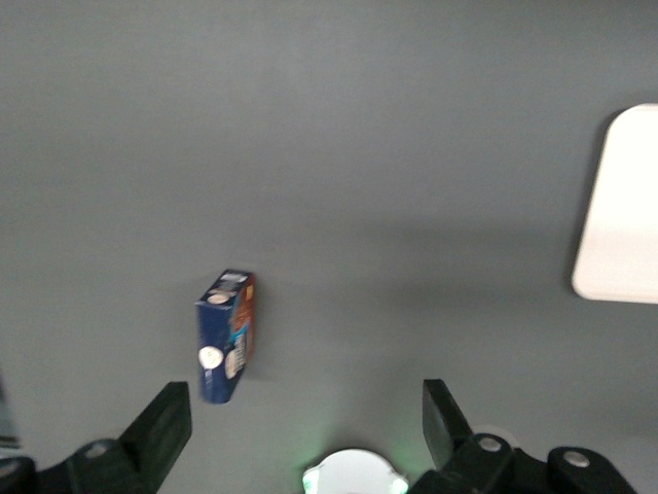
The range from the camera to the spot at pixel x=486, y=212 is 22 in.
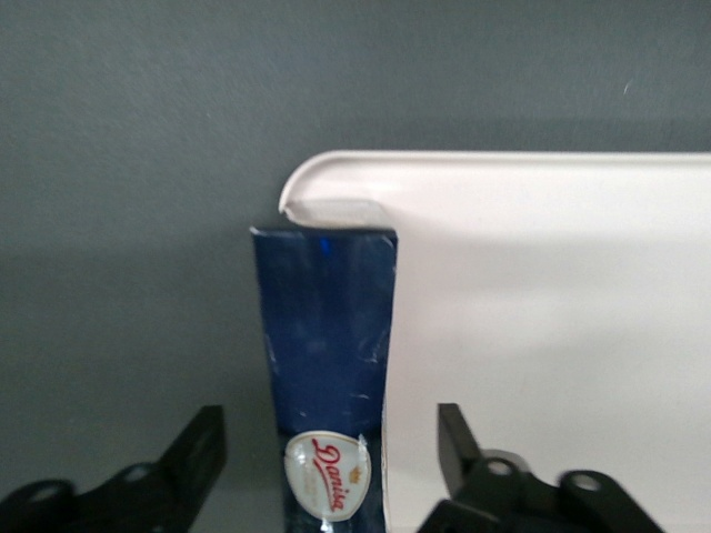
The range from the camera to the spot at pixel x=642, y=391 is 11 in.
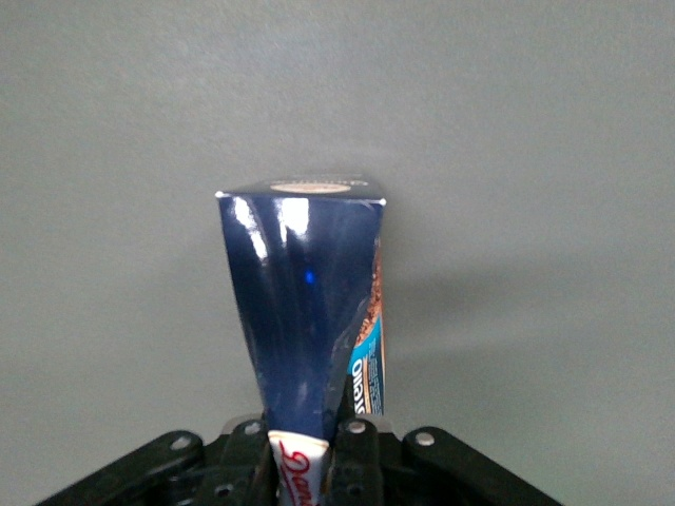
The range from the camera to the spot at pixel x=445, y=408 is 10 in.
